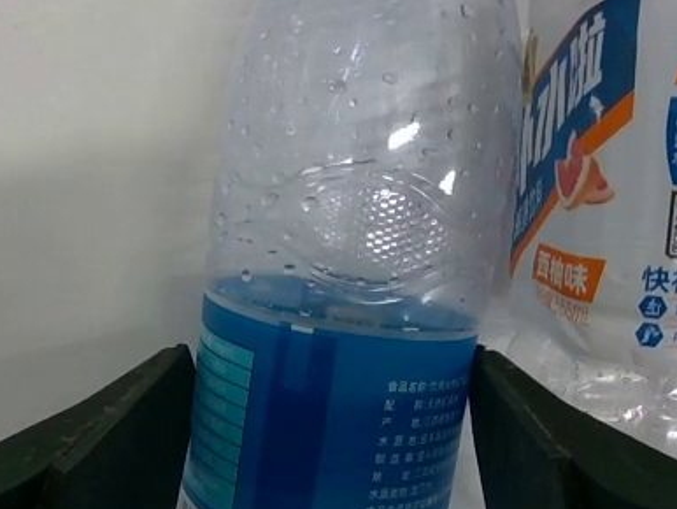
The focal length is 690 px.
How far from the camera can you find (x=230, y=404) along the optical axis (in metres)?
0.129

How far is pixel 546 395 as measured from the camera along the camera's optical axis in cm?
11.0

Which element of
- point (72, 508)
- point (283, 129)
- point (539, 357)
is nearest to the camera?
point (72, 508)

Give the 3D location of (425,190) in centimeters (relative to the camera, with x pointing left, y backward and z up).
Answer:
(-1.8, -14.5, 1.3)

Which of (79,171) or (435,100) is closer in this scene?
(435,100)

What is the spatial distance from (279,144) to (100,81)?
57 mm

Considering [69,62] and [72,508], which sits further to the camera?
[69,62]

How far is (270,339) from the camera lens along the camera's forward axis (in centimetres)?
12.5

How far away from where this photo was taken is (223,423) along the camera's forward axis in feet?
0.426

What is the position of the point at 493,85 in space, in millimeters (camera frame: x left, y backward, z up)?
(-37, -162, 40)

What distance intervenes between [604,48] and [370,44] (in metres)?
0.048

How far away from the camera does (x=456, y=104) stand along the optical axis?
15.2 centimetres

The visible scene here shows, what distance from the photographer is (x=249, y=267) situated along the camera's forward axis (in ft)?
0.463

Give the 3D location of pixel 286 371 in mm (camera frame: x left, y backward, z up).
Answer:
(9, -124, -21)

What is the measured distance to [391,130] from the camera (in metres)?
0.144

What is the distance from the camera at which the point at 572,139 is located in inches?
5.73

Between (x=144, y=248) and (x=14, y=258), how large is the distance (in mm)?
32

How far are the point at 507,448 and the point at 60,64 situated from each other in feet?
0.454

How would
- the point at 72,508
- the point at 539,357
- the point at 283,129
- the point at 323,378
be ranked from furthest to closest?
the point at 539,357
the point at 283,129
the point at 323,378
the point at 72,508

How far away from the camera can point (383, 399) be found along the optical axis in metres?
0.125

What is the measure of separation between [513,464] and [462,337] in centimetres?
3.5

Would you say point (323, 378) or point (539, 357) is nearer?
point (323, 378)

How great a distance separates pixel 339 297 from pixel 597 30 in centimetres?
7.6
